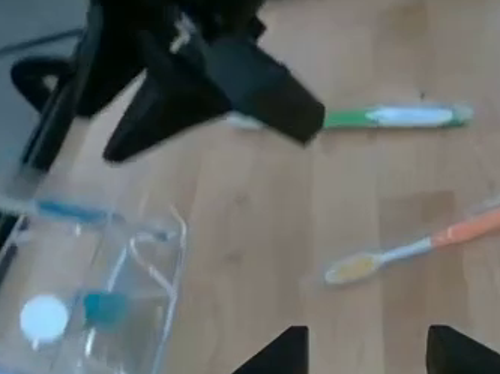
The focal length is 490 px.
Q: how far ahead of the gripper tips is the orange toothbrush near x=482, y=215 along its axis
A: 18.3 cm.
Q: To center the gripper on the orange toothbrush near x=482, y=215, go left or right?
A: Right.
